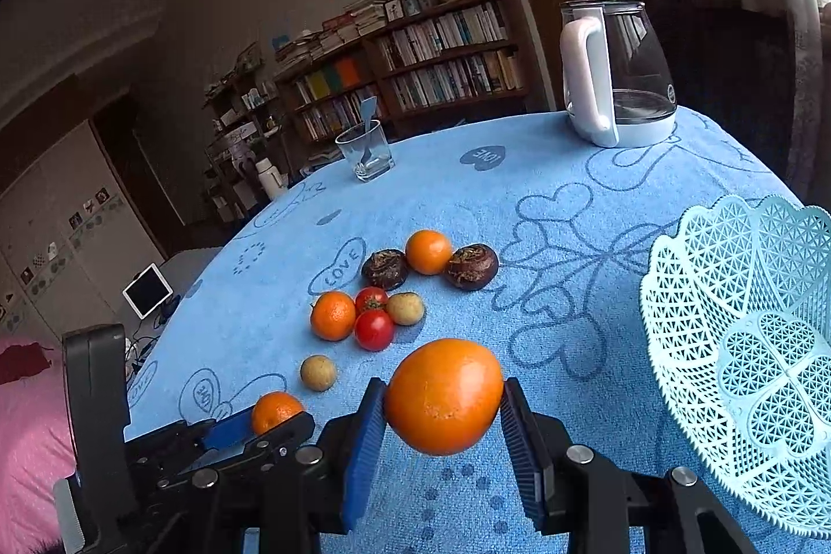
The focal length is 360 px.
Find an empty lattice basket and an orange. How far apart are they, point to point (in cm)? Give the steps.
Empty lattice basket: pixel (706, 325), depth ≈ 16.7 cm
Orange: pixel (443, 396), depth ≈ 10.0 cm
Difference across the image ≈ 15.6 cm
Depth difference = 16.7 − 10.0 = 6.7 cm
Straight-line distance = √(difference across the image² + depth difference²) = √(15.6² + 6.7²) = 17.0 cm
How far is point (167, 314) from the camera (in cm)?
127.6
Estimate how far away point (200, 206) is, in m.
3.60
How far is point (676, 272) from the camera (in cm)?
17.0
